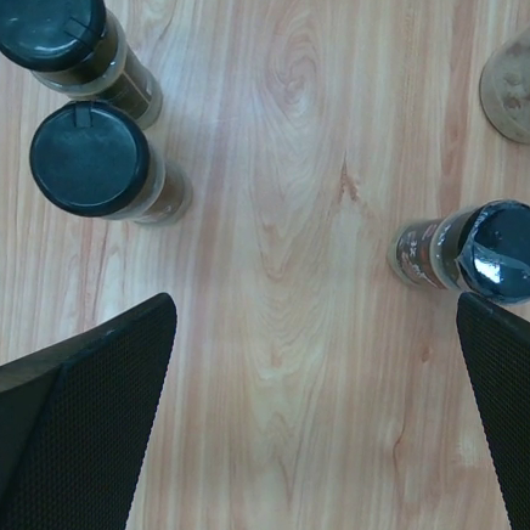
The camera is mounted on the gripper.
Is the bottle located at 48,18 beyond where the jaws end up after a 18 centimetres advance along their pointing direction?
No
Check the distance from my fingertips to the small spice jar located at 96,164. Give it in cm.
9.1
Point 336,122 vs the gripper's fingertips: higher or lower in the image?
Higher
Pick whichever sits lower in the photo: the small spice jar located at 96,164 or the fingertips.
The fingertips
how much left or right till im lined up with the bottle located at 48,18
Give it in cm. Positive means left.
9.3
